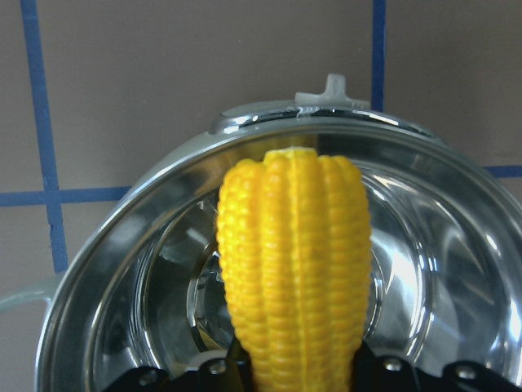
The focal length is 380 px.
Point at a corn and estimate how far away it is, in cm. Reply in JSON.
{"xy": [294, 244], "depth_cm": 11.1}
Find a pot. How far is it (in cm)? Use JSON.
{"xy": [139, 301], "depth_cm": 21.9}
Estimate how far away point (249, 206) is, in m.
0.114
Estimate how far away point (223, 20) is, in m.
0.265
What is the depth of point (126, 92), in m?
0.265
